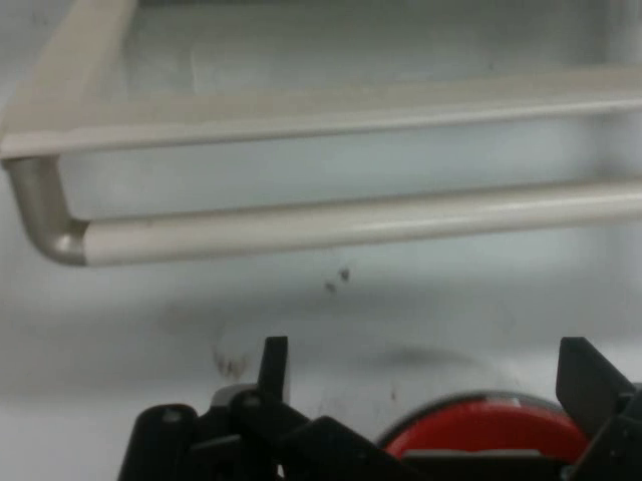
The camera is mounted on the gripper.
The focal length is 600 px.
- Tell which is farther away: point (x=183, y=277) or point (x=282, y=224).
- Point (x=183, y=277).
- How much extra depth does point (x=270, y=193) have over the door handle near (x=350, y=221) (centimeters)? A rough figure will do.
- 13 centimeters.
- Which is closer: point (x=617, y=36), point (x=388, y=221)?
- Point (x=388, y=221).
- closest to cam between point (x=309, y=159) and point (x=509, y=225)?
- Point (x=509, y=225).
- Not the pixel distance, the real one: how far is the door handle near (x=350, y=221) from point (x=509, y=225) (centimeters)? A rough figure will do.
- 7 centimeters.
